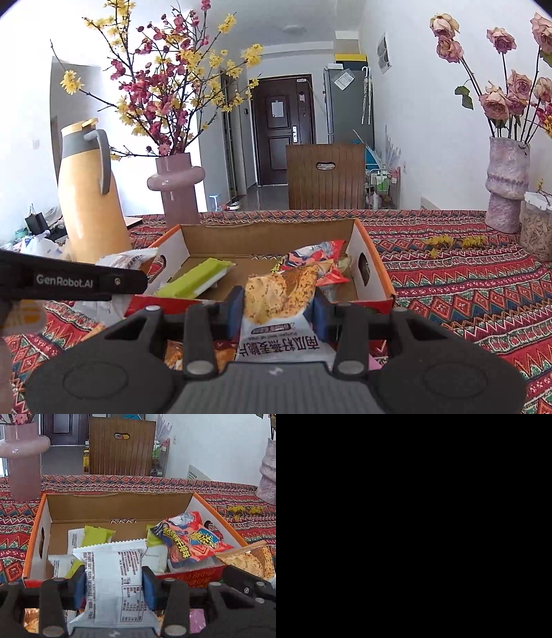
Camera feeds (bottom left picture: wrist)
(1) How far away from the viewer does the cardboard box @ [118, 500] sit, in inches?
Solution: About 17 in
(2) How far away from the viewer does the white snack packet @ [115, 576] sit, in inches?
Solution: About 5 in
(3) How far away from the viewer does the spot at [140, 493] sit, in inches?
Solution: About 17 in
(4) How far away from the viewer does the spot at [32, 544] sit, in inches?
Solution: About 10 in
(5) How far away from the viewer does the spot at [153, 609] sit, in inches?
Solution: About 4 in
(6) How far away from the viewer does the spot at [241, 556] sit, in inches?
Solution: About 7 in
